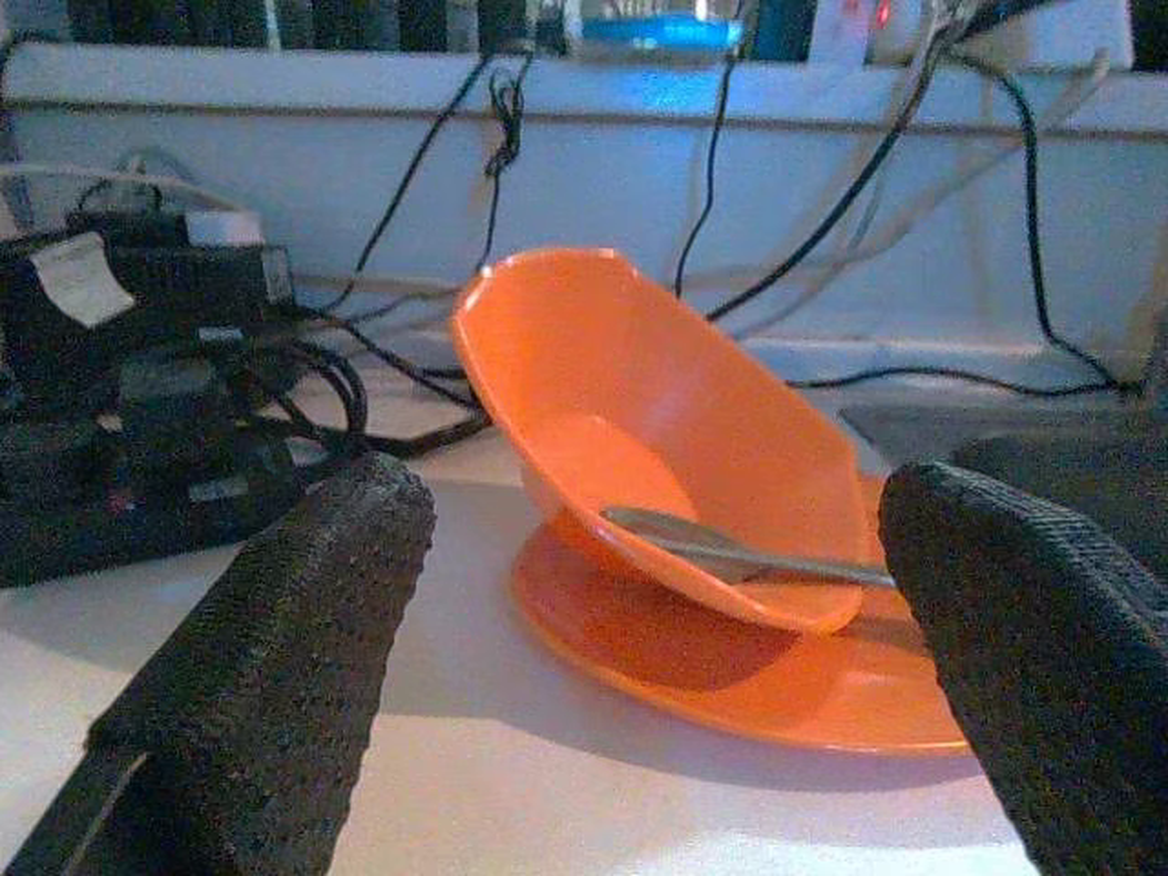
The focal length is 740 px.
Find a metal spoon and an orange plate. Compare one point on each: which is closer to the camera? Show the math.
Metal spoon: pixel (703, 546), depth ~ 29.5 cm
Orange plate: pixel (626, 406), depth ~ 35.5 cm
Compare the depths: 29.5 < 35.5
Closer: metal spoon
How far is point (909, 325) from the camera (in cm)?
58.9
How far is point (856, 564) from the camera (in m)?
0.28
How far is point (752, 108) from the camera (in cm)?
51.8
